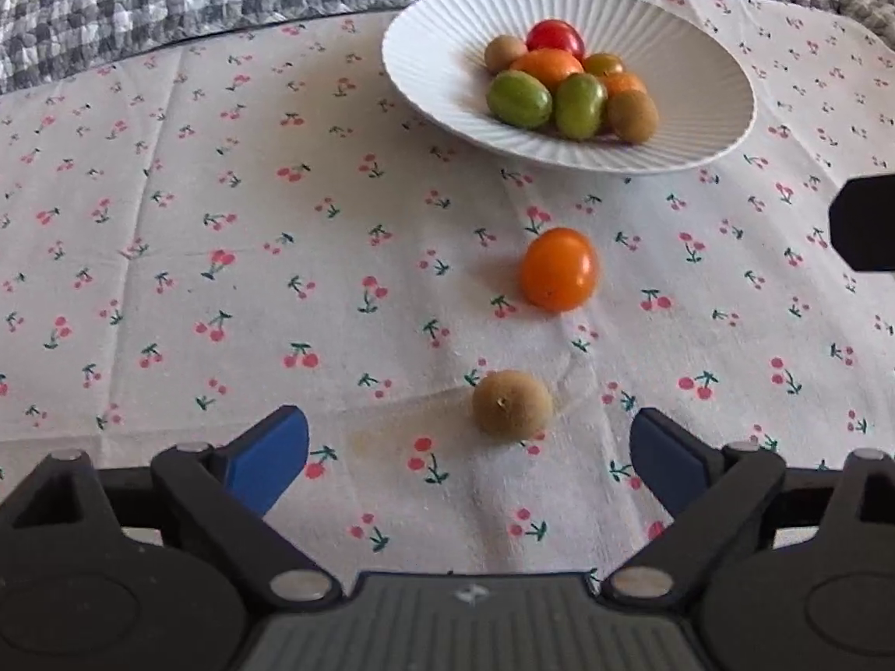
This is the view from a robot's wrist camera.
Input: Within the camera frame, is the orange tomato at 558,269 situated up or down from the small brown kiwi?
(A) up (B) down
Output: A
Input: Is the width of the small brown kiwi shorter than 50 millimeters?
(A) Yes (B) No
Output: A
Input: Would the robot find the orange tomato at 558,269 narrow enough for its fingers, which open to 80 millimeters?
(A) Yes (B) No
Output: A
